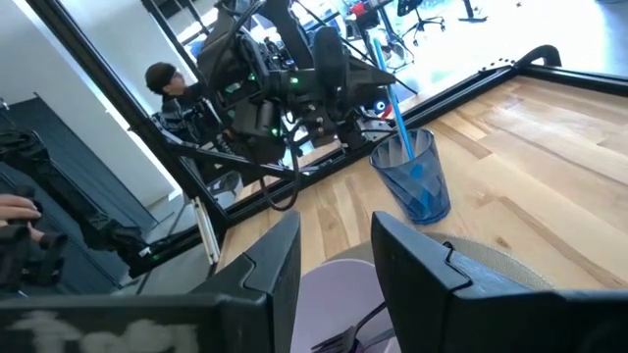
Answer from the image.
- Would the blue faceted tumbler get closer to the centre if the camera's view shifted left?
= no
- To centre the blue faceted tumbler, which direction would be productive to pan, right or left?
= right
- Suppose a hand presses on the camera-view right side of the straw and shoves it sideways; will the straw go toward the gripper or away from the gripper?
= toward the gripper
